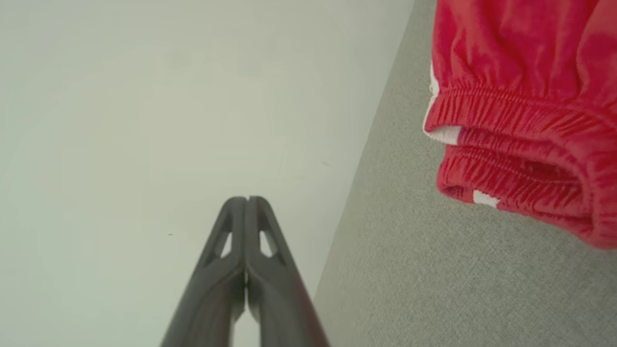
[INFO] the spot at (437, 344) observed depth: 0.268 meters
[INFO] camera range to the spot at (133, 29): 0.504 meters
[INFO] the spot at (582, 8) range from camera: 0.141 meters
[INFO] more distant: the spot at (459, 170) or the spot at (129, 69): The spot at (129, 69)
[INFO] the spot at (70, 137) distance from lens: 0.542 meters
